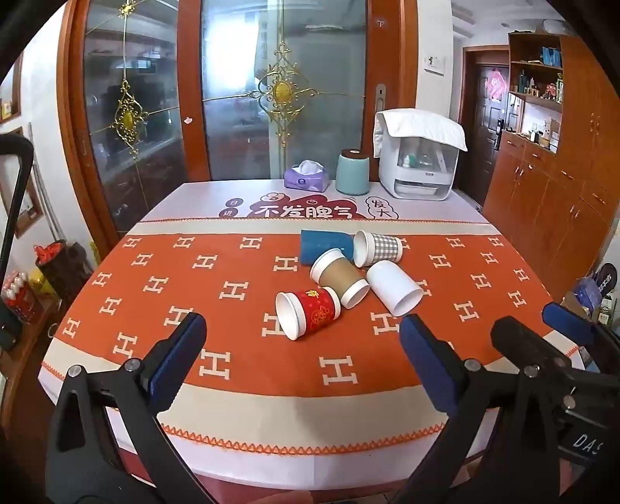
Between the blue cup near (315,242) and the white cup near (392,286), which is at greater depth?
Answer:
the blue cup
I'm wondering whether the red cup near (302,312) is less wide than 27 mm.
Answer:
no
Along its longest axis, how long is the red cup near (302,312)?
Answer:
about 102 mm
Which is the more distant of the red cup near (302,312) and the purple tissue box near (315,182)?
Answer:
the purple tissue box
